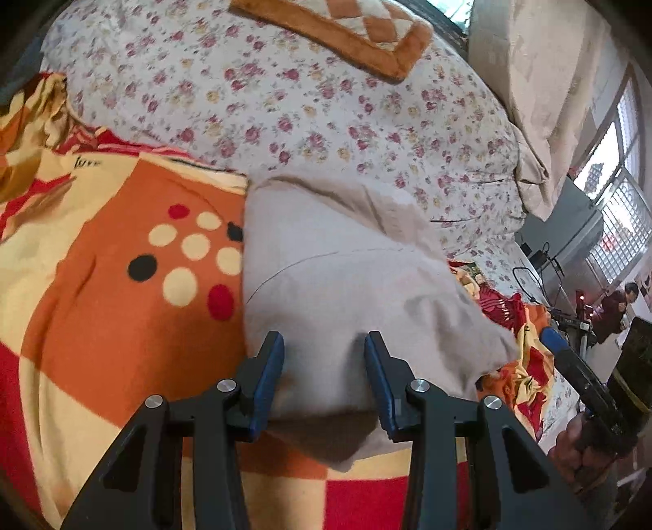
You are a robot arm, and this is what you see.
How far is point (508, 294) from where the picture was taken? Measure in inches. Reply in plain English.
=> Seen from the camera, point (508, 294) lies at a depth of 20.0 in.
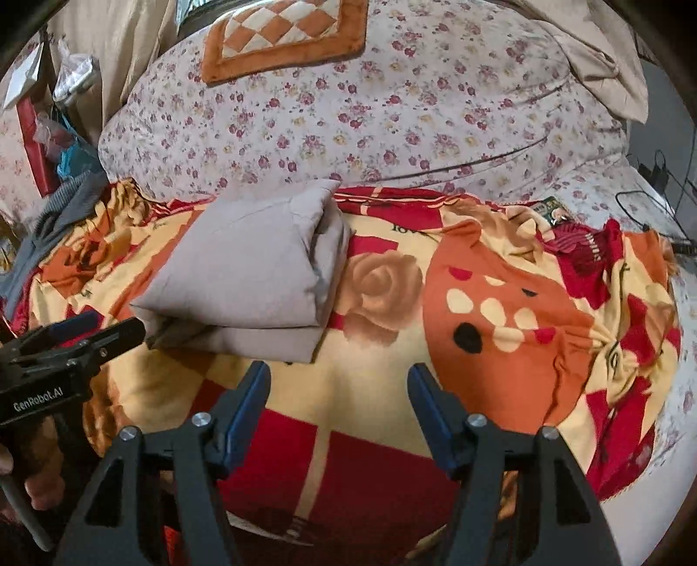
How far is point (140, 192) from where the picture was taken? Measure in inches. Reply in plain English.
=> Seen from the camera, point (140, 192) lies at a depth of 22.7 in.
